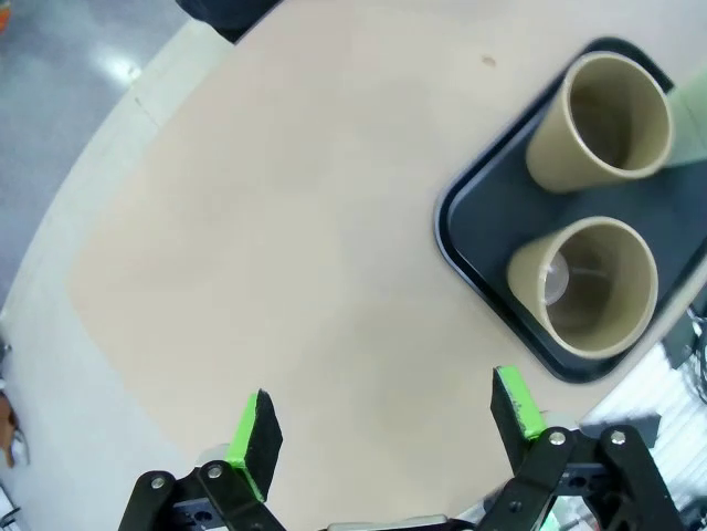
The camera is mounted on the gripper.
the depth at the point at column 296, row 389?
Looks like 42.6 centimeters.
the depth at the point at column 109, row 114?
Looks like 145.8 centimeters.
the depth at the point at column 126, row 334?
Looks like 46.4 centimeters.
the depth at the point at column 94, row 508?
Looks like 161.7 centimeters.
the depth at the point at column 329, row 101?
Looks like 40.5 centimeters.
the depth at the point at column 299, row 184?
Looks like 41.5 centimeters.
